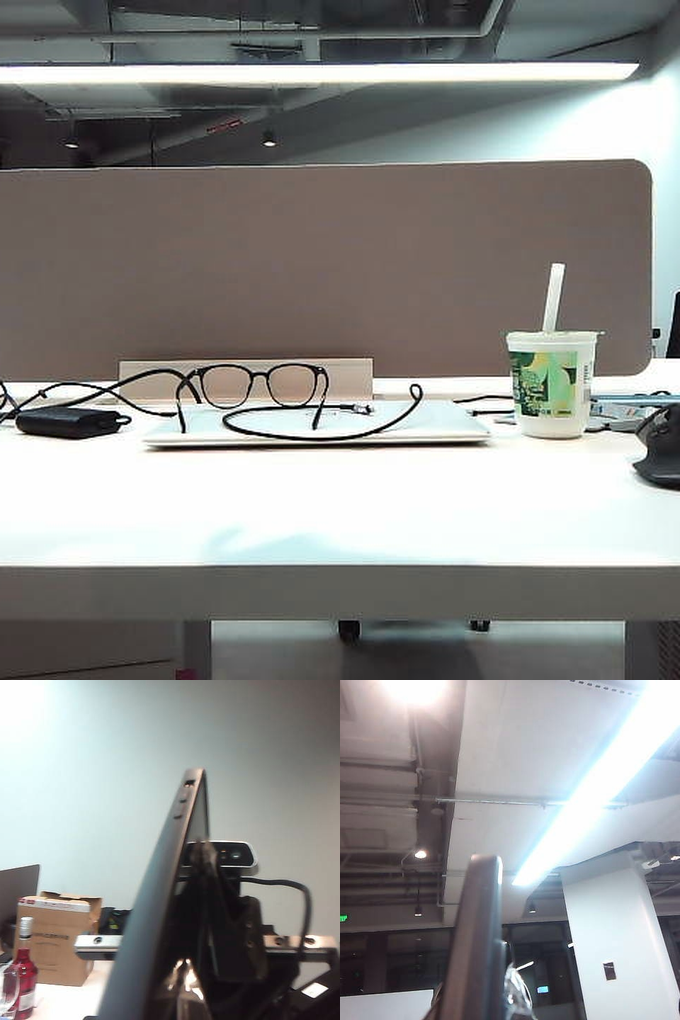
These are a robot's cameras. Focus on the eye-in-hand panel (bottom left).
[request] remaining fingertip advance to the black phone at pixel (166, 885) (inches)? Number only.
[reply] 0.5
